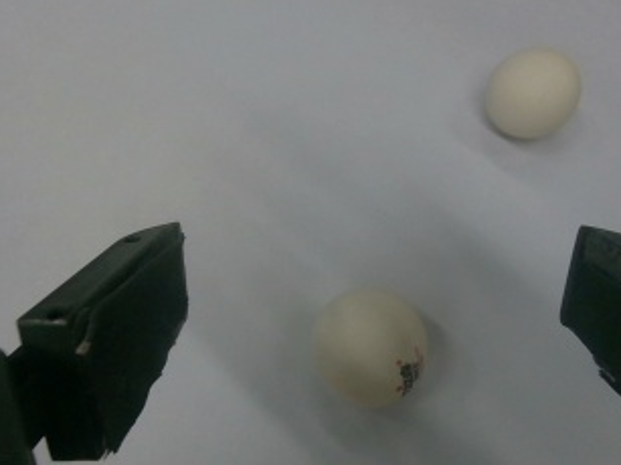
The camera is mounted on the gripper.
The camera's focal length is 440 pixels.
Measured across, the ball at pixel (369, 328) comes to 4 cm.
